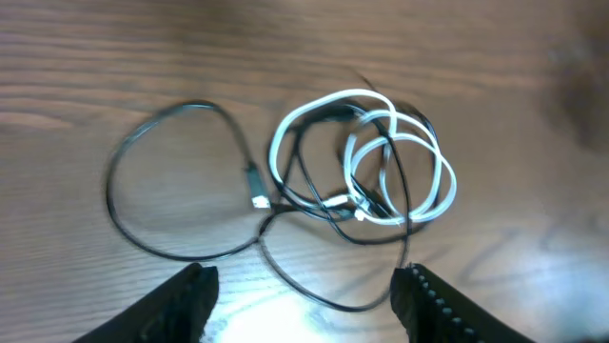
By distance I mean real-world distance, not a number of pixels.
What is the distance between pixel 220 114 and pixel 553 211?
0.46 meters

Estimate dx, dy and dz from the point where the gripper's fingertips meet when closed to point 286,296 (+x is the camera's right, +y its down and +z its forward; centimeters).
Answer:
(-2.0, 9.4, 22.1)

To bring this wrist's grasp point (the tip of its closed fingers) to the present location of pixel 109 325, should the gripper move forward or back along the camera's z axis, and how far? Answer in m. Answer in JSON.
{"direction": "back", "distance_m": 0.036}

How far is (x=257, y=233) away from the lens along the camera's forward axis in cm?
30.6

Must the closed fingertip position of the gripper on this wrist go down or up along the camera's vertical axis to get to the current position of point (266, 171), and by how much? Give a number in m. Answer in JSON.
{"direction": "up", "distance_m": 0.034}

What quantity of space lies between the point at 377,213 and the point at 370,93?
131 mm

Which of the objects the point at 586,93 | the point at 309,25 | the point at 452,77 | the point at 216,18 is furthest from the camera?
the point at 586,93

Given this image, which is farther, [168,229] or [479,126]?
[479,126]

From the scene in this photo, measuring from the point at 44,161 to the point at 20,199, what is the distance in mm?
35

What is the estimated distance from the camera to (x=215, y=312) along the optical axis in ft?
0.97

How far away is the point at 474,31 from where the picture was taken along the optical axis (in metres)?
0.37

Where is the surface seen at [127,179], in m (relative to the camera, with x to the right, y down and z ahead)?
(-0.158, 0.007, 0.270)

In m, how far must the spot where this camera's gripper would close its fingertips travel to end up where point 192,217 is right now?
0.22

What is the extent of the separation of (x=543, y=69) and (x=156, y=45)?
1.543 feet

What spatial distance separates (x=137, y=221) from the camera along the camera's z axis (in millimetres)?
274

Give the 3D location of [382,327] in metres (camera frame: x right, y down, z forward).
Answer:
(0.086, 0.177, 0.351)

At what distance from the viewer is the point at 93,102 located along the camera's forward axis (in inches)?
10.28

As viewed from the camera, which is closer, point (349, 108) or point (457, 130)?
point (349, 108)

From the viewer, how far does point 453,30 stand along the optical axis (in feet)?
1.19

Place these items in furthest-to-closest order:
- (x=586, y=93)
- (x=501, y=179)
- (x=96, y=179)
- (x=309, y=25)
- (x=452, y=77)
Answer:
(x=586, y=93) > (x=501, y=179) > (x=452, y=77) > (x=309, y=25) > (x=96, y=179)

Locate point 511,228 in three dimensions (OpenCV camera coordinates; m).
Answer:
(0.267, 0.074, 0.401)

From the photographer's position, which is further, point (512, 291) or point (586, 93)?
point (586, 93)

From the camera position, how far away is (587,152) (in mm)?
437

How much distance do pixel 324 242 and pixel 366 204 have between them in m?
0.06

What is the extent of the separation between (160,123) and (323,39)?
180mm

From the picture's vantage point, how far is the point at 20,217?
0.25m

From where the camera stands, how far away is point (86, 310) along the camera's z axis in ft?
0.87
